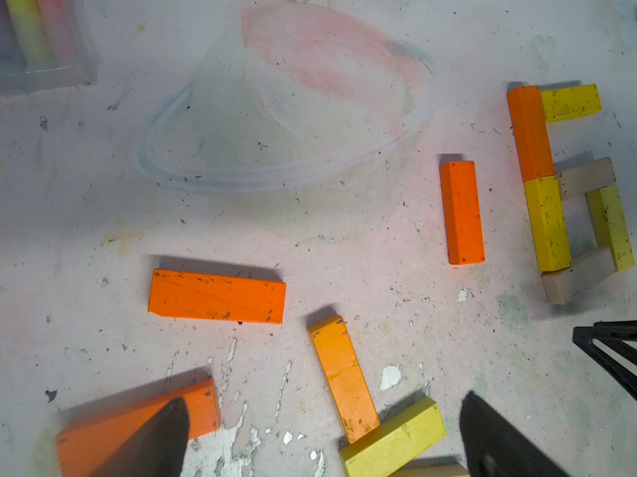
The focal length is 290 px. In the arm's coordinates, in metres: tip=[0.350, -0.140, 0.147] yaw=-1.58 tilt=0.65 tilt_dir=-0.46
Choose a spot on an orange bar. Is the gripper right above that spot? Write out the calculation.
Orange bar: pixel (328, 333)
Spot straight below the gripper: (271, 326)
Gap right in the image ≈ 0.043 m
Gap up in the image ≈ -0.008 m
Image right, in the arm's axes = (cos(yaw), sin(yaw)) = (cos(-1.58), sin(-1.58)) = (-0.009, -1.000)
Image up, in the arm's axes = (-sin(yaw), cos(yaw)) = (1.000, -0.009)
Move = gap right × image right + gap up × image up = 0.043 × (-0.009, -1.000) + (-0.008) × (1.000, -0.009) = (-0.008, -0.043) m
New position = tip + move = (0.350, -0.140) + (-0.008, -0.043) = (0.342, -0.183) m
Length of the move = √((-0.008)² + (-0.043)²) = 0.044 m
Lined up (within 0.02 m)? 0.044 ≥ 0.02, so no
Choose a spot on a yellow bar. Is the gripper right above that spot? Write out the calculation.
Yellow bar: pixel (602, 200)
Spot straight below the gripper: (271, 326)
Gap right in the image ≈ 0.360 m
Gap up in the image ≈ 0.106 m
Image right, in the arm's axes = (cos(yaw), sin(yaw)) = (cos(-1.58), sin(-1.58)) = (-0.009, -1.000)
Image up, in the arm's axes = (-sin(yaw), cos(yaw)) = (1.000, -0.009)
Move = gap right × image right + gap up × image up = 0.360 × (-0.009, -1.000) + 0.106 × (1.000, -0.009) = (0.103, -0.361) m
New position = tip + move = (0.350, -0.140) + (0.103, -0.361) = (0.453, -0.501) m
Length of the move = √(0.103² + (-0.361)²) = 0.375 m
Lined up (within 0.02 m)? 0.375 ≥ 0.02, so no
